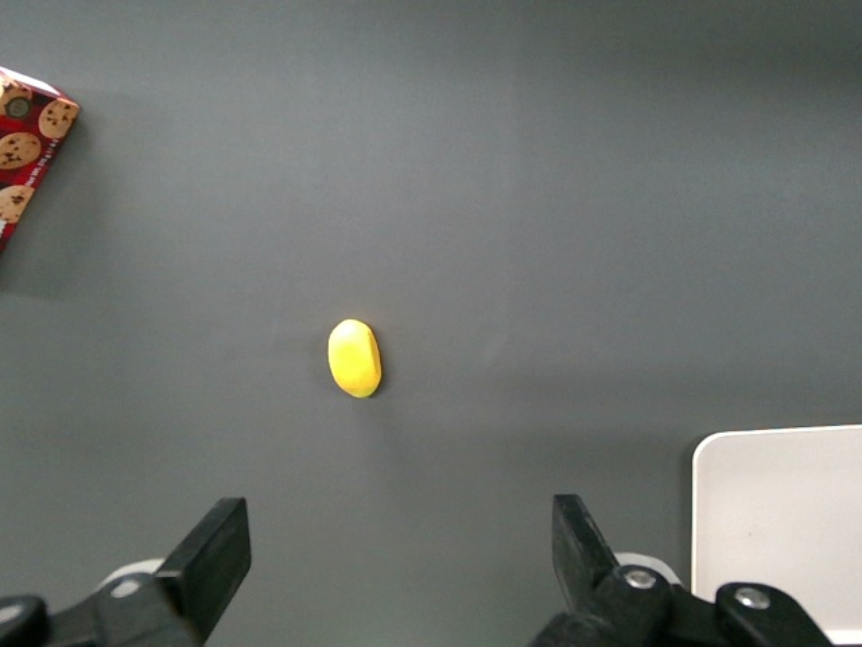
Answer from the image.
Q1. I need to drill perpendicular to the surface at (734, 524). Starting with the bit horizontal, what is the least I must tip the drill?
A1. approx. 90°

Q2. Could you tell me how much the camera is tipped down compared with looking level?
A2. approx. 81°

